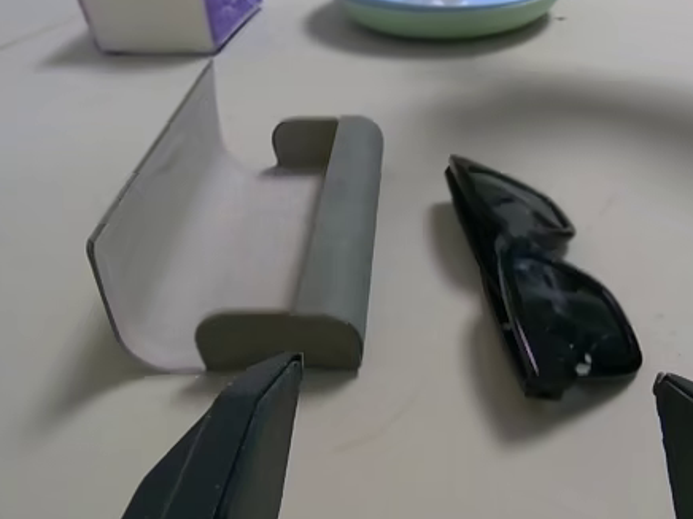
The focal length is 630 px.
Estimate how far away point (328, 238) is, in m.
0.238
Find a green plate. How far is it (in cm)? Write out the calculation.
Location: (449, 23)
Edges: (339, 4), (552, 4)
Apparent size = 552 - 339 = 213 px
True size: about 16.2 cm
Distance = focal length * true size / apparent size = 630 * 16.2 / 213 = 47.9 cm
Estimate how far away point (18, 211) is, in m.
0.307
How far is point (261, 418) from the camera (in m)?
0.100
